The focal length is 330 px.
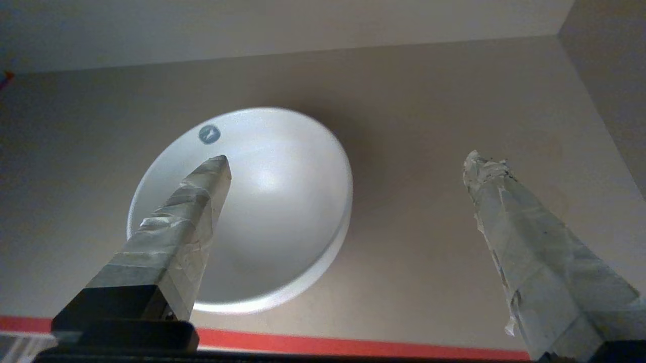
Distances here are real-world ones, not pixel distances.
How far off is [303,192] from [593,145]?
0.688 feet

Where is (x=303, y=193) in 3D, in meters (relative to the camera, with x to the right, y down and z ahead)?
(-0.014, 0.007, 0.216)

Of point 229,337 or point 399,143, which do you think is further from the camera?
point 399,143

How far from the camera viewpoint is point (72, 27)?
13.11 inches

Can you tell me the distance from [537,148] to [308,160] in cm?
17.2

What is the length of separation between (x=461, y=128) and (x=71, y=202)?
1.084ft

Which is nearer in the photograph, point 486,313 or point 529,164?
point 486,313

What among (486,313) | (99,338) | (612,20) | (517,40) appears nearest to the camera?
(99,338)

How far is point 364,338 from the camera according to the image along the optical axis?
187mm

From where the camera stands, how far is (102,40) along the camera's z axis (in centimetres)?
34.3

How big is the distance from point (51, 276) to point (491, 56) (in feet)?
1.322

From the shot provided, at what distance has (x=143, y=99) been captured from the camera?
1.094 ft

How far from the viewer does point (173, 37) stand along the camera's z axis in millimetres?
330

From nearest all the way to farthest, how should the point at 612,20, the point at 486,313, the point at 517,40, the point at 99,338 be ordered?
the point at 99,338 → the point at 486,313 → the point at 612,20 → the point at 517,40

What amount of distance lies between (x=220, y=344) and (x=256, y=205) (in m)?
0.089

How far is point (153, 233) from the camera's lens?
9.4cm

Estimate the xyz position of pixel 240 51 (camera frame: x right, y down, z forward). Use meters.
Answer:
(-0.088, -0.136, 0.337)

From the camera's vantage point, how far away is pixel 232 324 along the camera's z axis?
0.201 meters

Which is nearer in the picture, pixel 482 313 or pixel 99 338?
pixel 99 338

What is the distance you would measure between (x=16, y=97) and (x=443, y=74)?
0.471m

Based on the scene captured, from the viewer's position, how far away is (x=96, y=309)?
0.070 meters

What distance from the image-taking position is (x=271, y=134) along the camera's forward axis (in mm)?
212

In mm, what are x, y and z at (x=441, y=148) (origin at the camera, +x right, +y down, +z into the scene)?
(92, -27, 254)
